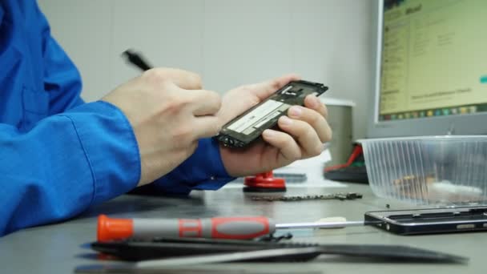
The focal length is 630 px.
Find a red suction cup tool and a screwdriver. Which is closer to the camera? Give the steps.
Red suction cup tool: at (264, 183), depth ≈ 75.7 cm
Screwdriver: at (203, 227), depth ≈ 43.2 cm
Depths: 43.2 < 75.7
Answer: screwdriver
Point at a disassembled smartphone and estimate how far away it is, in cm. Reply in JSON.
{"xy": [267, 113], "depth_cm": 66.0}
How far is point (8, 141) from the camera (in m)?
0.506
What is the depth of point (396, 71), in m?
0.933
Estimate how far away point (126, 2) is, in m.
0.970
